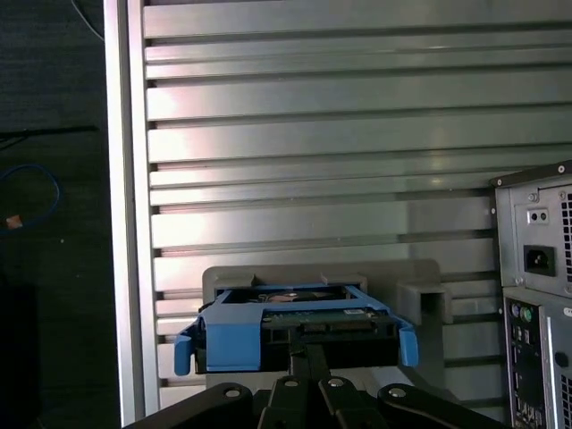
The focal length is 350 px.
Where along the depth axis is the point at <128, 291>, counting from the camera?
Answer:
32.3 cm
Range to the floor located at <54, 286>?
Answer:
112.1 cm
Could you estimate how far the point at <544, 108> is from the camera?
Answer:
34.0 cm
